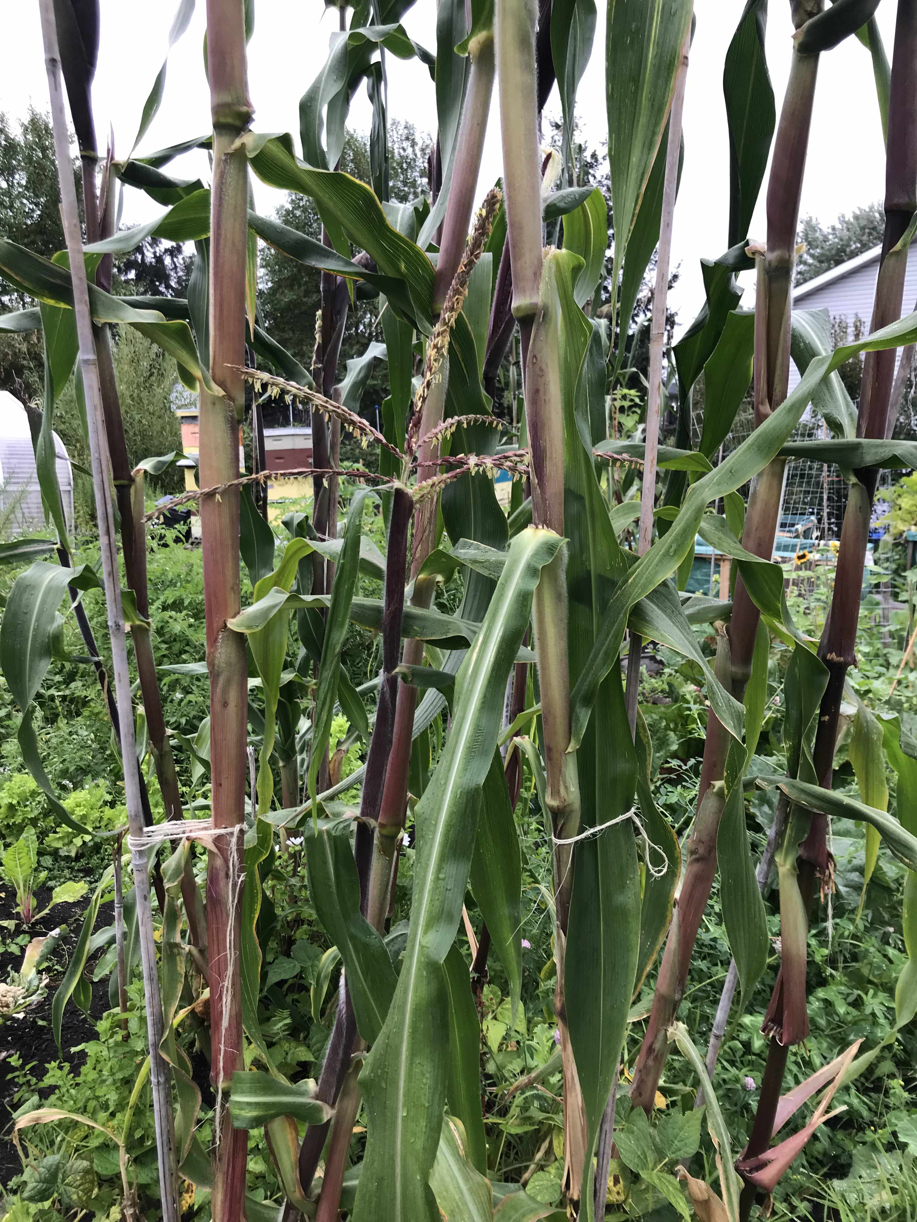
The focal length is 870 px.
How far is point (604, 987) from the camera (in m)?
0.66
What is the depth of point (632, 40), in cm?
54.9
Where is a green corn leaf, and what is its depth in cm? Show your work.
Pixel: (600, 743)
Edge pixels: (564, 252), (586, 1205)
Apparent span = sqrt((586 - 564)^2 + (1205 - 252)^2) = 953 px
Physical span ≈ 72.8 cm
Depth = focal length * physical span / apparent span = 870 * 72.8 / 953 = 66.5 cm
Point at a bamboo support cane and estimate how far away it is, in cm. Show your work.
Pixel: (647, 498)
Edge pixels: (596, 1207), (690, 35)
Apparent span = sqrt((690 - 596)^2 + (1207 - 35)^2) = 1176 px
Physical span ≈ 90.1 cm
Depth = focal length * physical span / apparent span = 870 * 90.1 / 1176 = 66.7 cm
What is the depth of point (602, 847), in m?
0.67
